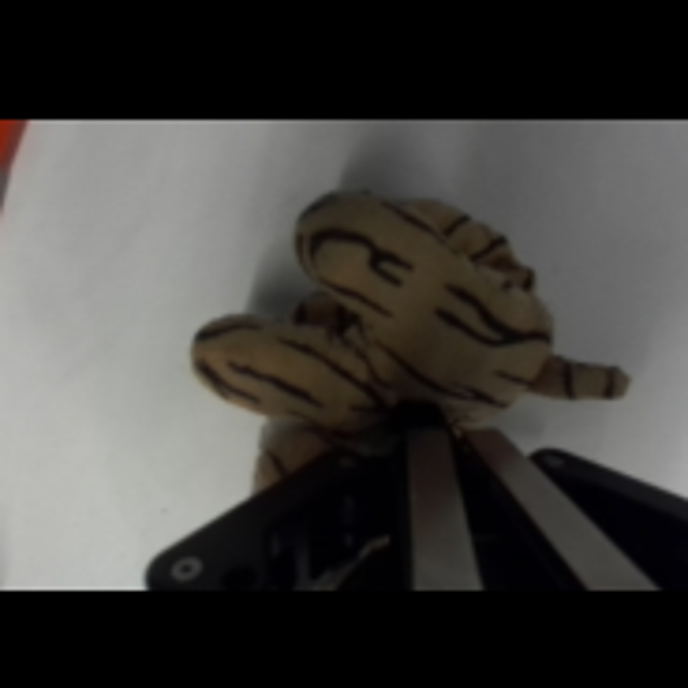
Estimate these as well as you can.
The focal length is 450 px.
**Give the pixel coordinates of the tiger. Write "missing" for anything that's not in the picture.**
(398, 319)

